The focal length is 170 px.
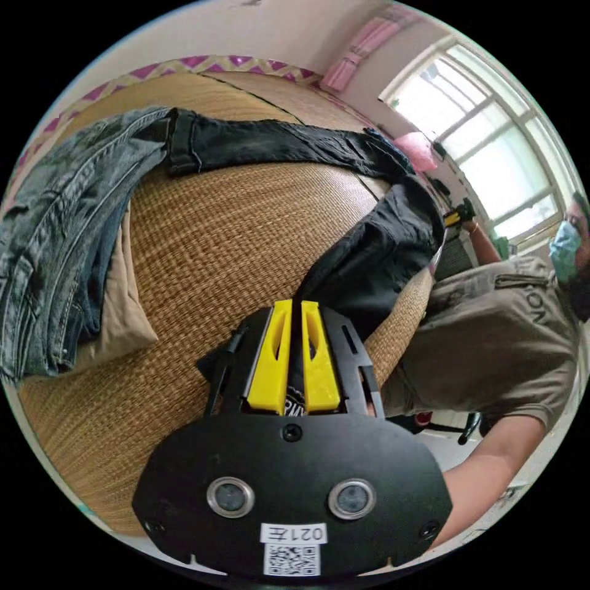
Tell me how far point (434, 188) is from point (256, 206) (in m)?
1.960

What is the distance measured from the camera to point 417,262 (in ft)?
1.258

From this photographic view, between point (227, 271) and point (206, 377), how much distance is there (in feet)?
0.441

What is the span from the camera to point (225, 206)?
23.5 cm

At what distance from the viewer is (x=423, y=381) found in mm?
450

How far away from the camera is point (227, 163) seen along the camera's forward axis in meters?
0.251

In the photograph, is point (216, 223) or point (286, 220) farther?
point (286, 220)

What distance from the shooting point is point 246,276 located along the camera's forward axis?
8.78 inches

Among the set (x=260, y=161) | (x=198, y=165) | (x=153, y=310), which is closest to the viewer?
(x=153, y=310)

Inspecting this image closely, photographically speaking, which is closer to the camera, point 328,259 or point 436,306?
point 328,259

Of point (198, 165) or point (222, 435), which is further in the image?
point (198, 165)

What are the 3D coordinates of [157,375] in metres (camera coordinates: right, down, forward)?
(-0.162, 0.088, 0.149)

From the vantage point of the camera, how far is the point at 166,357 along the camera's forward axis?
159 mm

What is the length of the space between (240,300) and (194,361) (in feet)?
0.308

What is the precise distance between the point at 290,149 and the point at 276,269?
33.6 centimetres

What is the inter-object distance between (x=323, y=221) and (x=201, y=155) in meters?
0.275

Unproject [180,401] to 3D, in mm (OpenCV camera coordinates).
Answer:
(-135, 119, 152)

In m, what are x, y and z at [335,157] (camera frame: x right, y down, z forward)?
(0.120, -0.433, 0.416)

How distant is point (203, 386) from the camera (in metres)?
0.168

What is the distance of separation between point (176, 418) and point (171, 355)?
76 millimetres

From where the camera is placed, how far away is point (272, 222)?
262 millimetres

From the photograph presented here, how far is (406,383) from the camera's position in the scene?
19.49 inches

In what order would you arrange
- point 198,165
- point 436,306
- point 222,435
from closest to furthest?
point 222,435 < point 198,165 < point 436,306
